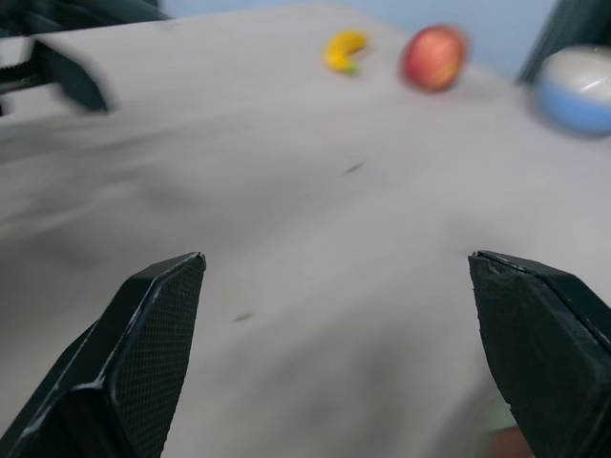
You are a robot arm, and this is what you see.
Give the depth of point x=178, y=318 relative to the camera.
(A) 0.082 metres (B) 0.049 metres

A

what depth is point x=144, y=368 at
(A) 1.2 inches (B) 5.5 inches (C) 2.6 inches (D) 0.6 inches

C

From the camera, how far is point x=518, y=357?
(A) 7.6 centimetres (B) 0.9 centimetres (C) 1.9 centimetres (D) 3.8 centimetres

A

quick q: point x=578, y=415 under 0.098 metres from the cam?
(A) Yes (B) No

A

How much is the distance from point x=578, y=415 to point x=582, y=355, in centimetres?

1.0 centimetres

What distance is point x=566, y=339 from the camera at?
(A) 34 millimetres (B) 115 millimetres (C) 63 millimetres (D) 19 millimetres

C

